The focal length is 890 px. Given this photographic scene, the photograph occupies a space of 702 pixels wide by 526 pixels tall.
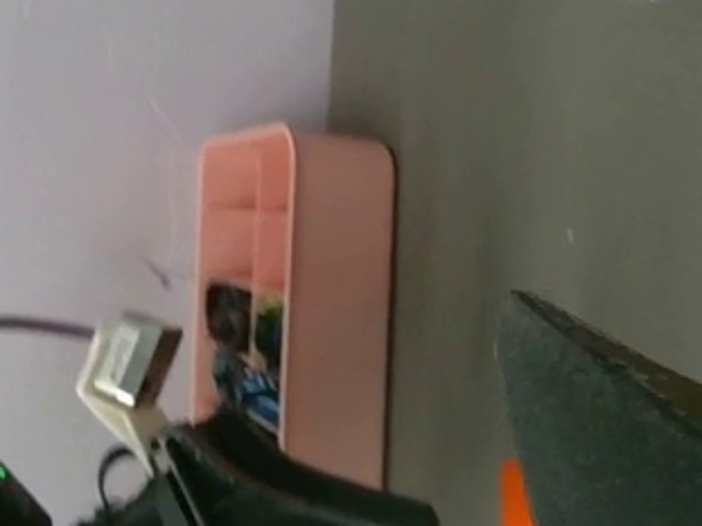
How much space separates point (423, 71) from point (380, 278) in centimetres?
14.6

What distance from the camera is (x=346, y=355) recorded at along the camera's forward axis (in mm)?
619

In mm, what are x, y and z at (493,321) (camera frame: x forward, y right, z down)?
(527, 80, 33)

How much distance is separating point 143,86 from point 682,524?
0.728m

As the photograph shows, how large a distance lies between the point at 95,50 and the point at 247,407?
1.086 ft

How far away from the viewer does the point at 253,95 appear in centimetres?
80.8

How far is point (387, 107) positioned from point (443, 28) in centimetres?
8.8

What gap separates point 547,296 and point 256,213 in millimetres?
315

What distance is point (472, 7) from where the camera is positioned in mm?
546

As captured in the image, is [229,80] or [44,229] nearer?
[44,229]

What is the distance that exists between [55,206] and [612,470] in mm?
702

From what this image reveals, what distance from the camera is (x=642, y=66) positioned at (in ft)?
1.371

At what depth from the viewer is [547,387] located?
13.1cm

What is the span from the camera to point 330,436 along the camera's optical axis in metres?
0.618

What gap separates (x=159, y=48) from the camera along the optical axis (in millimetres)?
764

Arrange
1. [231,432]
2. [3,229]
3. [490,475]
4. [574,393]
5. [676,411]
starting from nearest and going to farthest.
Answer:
1. [676,411]
2. [574,393]
3. [231,432]
4. [490,475]
5. [3,229]

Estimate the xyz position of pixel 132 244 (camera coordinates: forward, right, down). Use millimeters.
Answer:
(780, -197, -16)

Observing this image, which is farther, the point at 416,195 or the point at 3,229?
the point at 3,229

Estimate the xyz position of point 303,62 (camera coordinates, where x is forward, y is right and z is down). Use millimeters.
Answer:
(824, -45, -190)

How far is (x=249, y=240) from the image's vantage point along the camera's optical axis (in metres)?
0.759

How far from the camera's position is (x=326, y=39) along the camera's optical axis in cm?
82.6

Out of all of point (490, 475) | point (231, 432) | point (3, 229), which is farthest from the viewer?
point (3, 229)

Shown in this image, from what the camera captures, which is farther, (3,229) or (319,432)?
(3,229)
